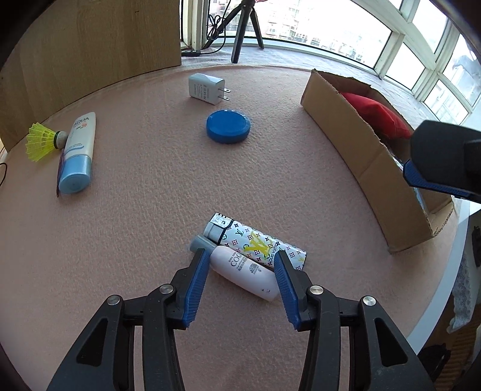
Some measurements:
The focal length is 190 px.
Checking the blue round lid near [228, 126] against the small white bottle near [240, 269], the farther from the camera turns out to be the blue round lid.
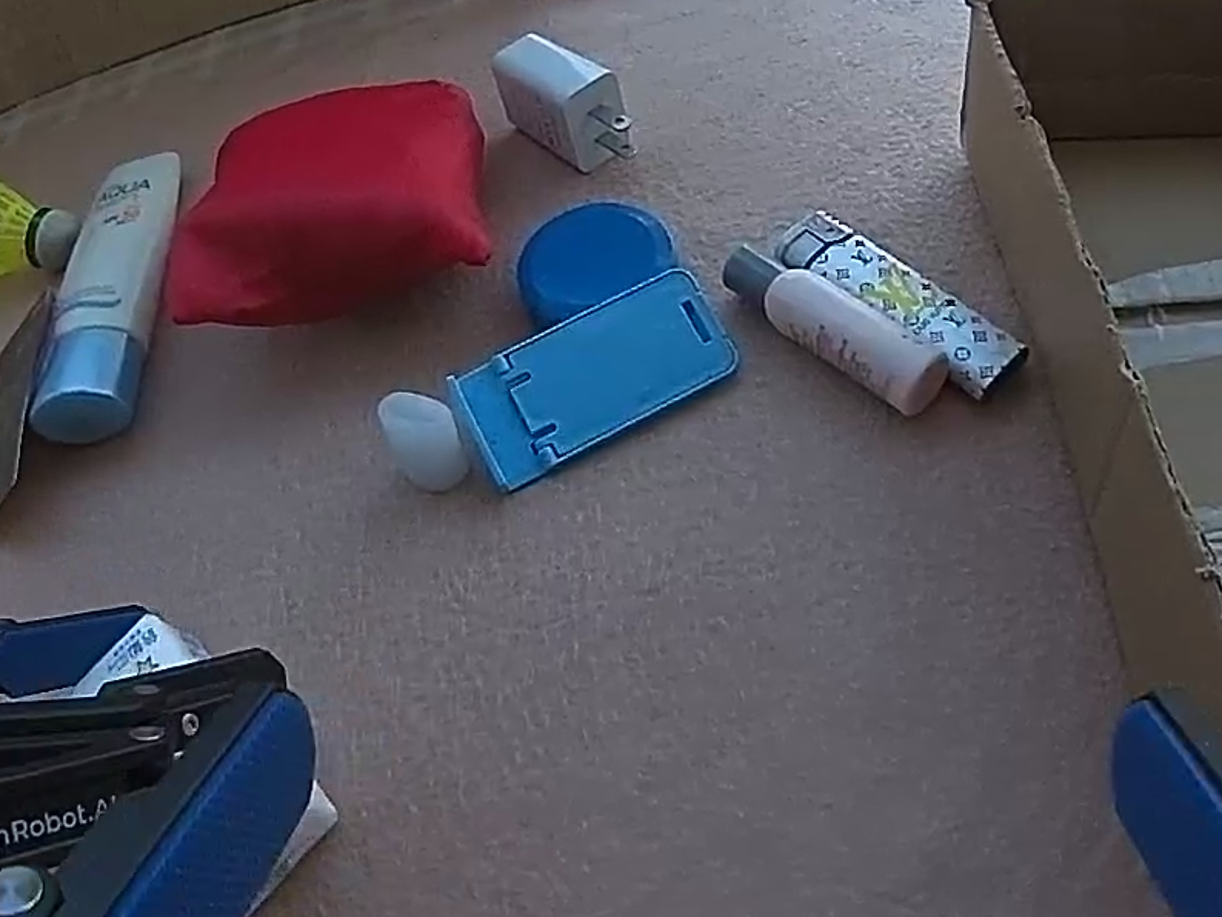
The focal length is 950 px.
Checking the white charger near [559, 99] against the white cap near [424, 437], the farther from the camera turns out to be the white charger.
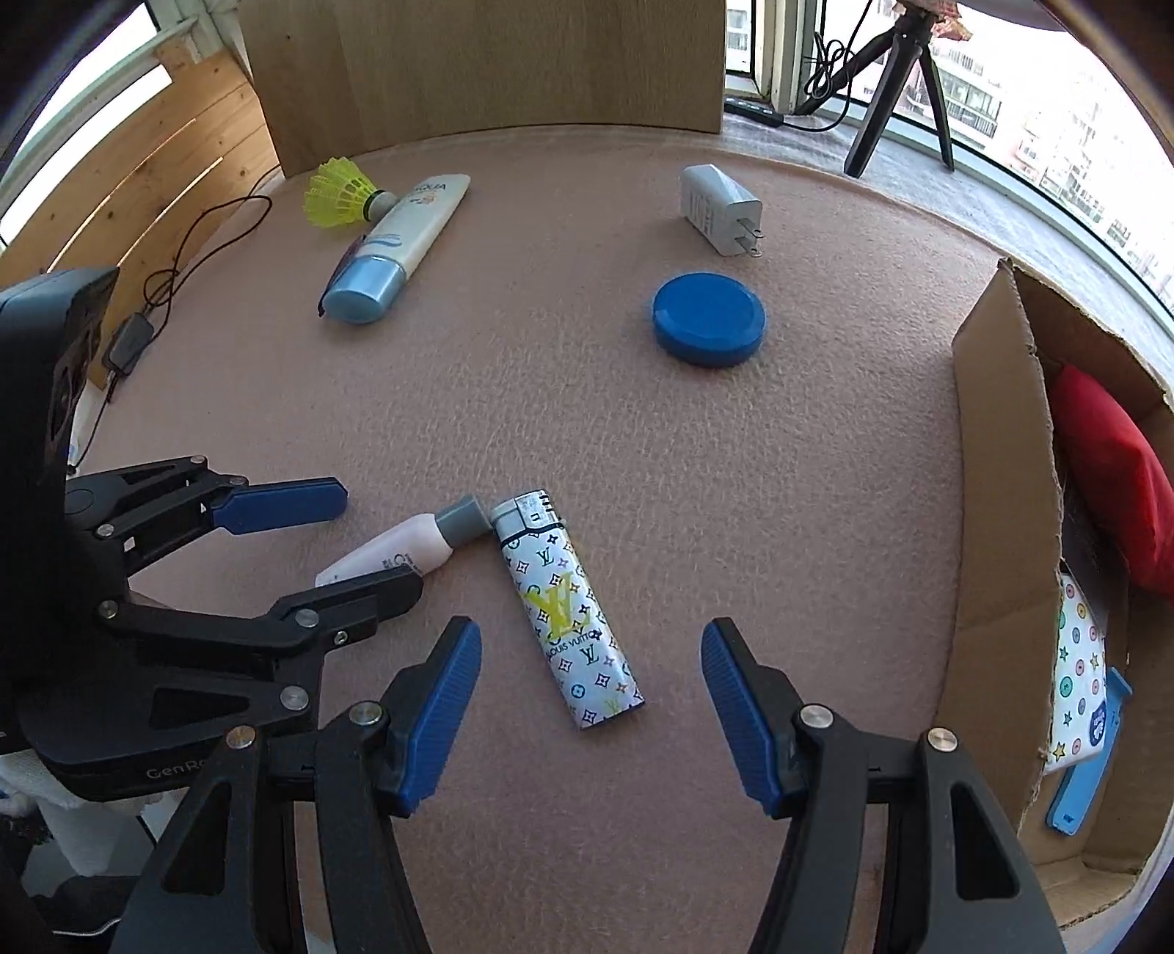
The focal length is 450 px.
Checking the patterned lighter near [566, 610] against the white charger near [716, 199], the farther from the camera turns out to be the white charger.
